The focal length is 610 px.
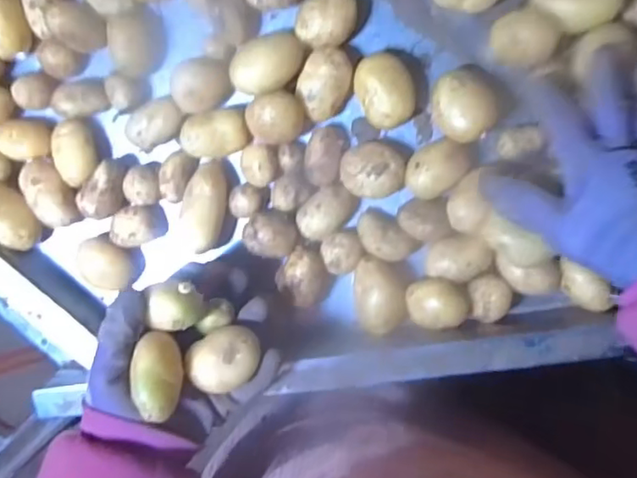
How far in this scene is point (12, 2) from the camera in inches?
18.09

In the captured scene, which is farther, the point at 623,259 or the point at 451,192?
the point at 451,192

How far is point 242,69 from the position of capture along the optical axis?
451mm

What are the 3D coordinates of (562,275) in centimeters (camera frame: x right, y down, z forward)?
(17.8, 2.6, 44.5)

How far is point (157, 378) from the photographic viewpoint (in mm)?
381

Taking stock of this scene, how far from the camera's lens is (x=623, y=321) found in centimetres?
34.0

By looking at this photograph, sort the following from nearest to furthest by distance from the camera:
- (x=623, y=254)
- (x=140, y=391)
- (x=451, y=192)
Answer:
(x=623, y=254) → (x=140, y=391) → (x=451, y=192)

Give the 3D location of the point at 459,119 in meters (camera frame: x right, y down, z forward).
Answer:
(0.099, -0.084, 0.428)

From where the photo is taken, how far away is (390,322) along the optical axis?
17.85 inches

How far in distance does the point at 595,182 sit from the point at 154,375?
29.1 centimetres

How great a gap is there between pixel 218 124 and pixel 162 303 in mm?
142

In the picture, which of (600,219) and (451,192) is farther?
(451,192)

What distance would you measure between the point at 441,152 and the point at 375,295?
0.114 m

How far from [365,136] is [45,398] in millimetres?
323

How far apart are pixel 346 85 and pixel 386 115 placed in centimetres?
3.8

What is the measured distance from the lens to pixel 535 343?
1.404 feet

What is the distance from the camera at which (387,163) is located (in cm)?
44.2

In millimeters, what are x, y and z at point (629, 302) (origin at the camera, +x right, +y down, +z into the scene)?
(170, 35, 334)

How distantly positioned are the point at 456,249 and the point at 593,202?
0.364 feet

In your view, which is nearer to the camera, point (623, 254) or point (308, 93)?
point (623, 254)

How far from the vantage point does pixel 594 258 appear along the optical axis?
1.134ft

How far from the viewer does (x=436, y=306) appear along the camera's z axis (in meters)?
0.439

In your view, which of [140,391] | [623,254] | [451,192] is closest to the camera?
[623,254]
